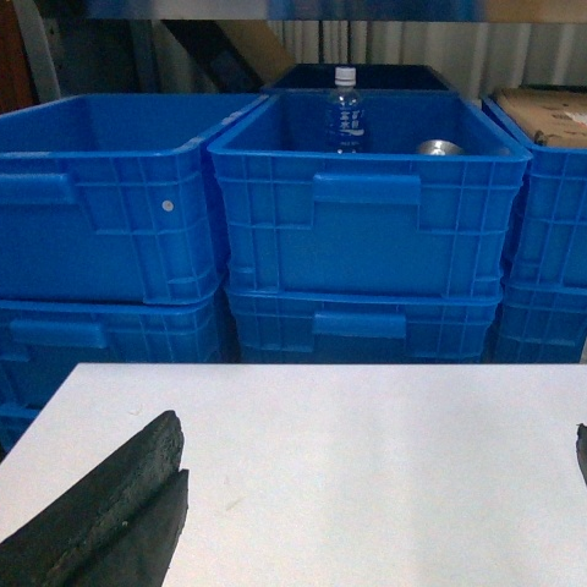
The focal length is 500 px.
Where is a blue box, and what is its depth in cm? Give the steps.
Position in the image: (387, 220)
Edge pixels: (224, 195), (515, 195)
Size in the image = 515 − 224 = 291 px
Actual size ≈ 28.8 cm
Distance from the camera = focal length × actual size ÷ size in the image = 500 × 28.8 ÷ 291 = 49.5 cm
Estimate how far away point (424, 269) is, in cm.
52.7
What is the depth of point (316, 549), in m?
0.345
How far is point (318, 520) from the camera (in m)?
0.365
